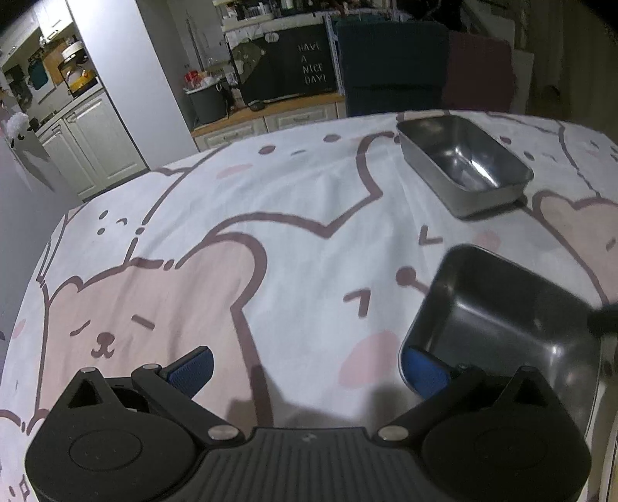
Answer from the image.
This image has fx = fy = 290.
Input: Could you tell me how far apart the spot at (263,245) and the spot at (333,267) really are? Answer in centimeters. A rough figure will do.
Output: 7
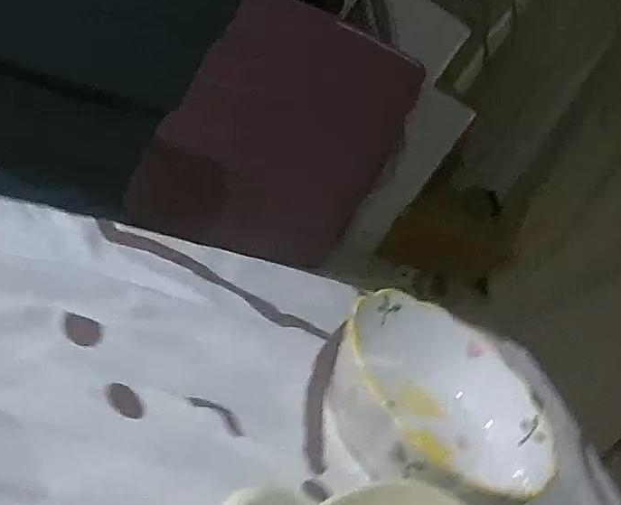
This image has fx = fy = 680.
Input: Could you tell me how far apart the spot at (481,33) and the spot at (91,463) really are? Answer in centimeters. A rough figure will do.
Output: 216
